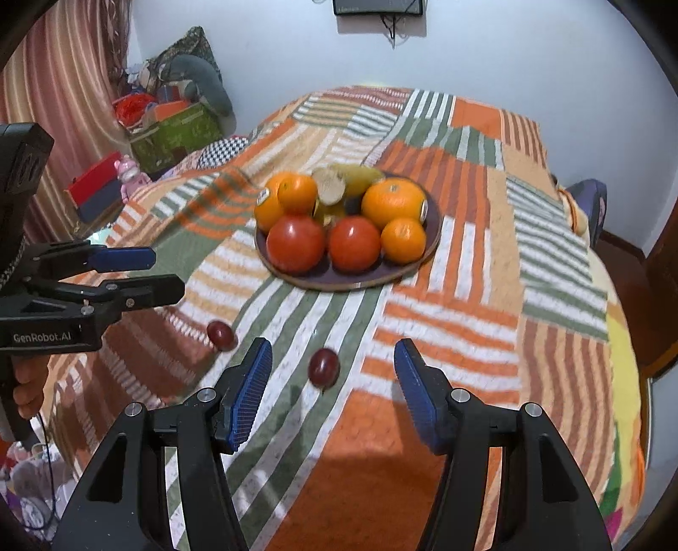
What's the minimum gripper opening that fits around the labelled orange near (403, 236)?
1: 3.7 centimetres
2: 7.9 centimetres
Answer:
1
Depth reading at the plate near (323, 278)?
1: 22.1 centimetres
2: 61.8 centimetres
3: 36.9 centimetres
Answer:
1
need distance the labelled orange near (403, 236) to the patchwork cloth near (514, 308)
1: 23.9 centimetres
2: 11.5 centimetres
Answer:
2
What's the range from the camera to the labelled orange near (403, 236)?
1: 7.8 centimetres
2: 20.0 centimetres
3: 32.0 centimetres
4: 12.5 centimetres
Answer:
2
